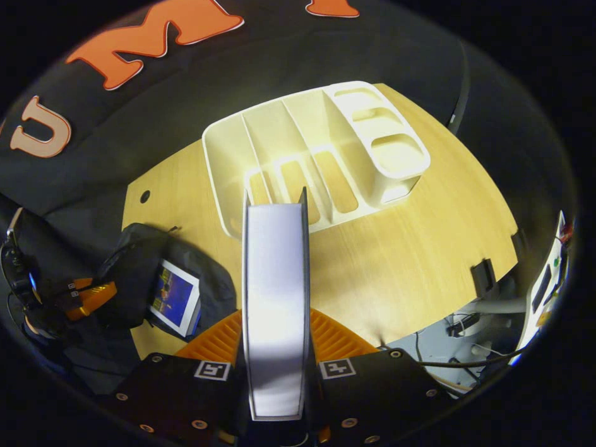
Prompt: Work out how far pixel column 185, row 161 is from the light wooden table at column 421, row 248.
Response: It comes to 69.3 cm.

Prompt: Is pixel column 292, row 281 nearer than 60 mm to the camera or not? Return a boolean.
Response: false

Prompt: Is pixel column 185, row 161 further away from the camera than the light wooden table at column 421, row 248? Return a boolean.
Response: true

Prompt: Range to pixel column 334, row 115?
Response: I'd estimate 32.1 cm.

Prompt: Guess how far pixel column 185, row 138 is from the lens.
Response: The camera is 53.6 cm from pixel column 185, row 138.

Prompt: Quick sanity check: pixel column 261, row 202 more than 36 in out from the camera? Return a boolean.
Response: false

